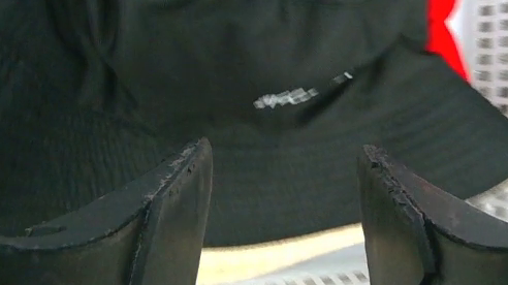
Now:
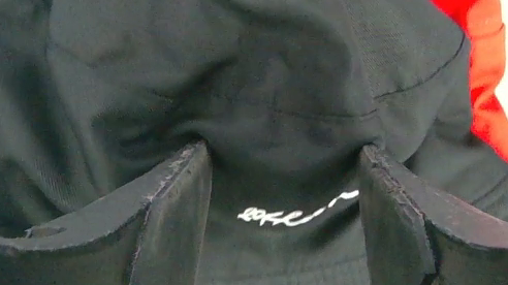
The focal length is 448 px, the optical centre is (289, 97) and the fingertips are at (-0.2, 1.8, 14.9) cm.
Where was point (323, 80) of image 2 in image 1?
out of view
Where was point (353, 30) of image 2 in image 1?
out of view
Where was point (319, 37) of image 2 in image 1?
out of view
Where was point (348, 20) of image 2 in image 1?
out of view
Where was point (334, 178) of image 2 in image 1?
[324, 63]
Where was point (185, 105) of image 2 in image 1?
out of view
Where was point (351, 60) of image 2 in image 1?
out of view
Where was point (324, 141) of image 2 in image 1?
[318, 28]
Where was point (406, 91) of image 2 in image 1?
out of view
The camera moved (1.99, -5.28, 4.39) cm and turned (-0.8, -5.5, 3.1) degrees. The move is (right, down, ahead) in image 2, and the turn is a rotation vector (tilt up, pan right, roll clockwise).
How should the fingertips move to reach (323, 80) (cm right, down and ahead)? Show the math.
In image 1: out of view, so can't triangulate
Depth ≈ 13.6 cm
Right of the camera = (x - centre x) * depth / focal length = (323 - 289) * 13.6 / 448 = 1.0 cm
Down from the camera = (y - centre y) * depth / focal length = (80 - 97) * 13.6 / 448 = -0.5 cm
From the fingertips = (right, down, depth) - fingertips = (1.0, -0.5, 13.6) - (-0.2, 1.8, 14.9) = (1.2, -2.3, -1.3) cm
Is that point where the fingertips would close? no
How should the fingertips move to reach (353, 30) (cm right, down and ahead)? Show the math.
In image 1: out of view, so can't triangulate
Depth ≈ 13.9 cm
Right of the camera = (x - centre x) * depth / focal length = (353 - 289) * 13.9 / 448 = 2.0 cm
Down from the camera = (y - centre y) * depth / focal length = (30 - 97) * 13.9 / 448 = -2.1 cm
From the fingertips = (right, down, depth) - fingertips = (2.0, -2.1, 13.9) - (-0.2, 1.8, 14.9) = (2.2, -3.9, -1.0) cm
Is that point where the fingertips would close? no
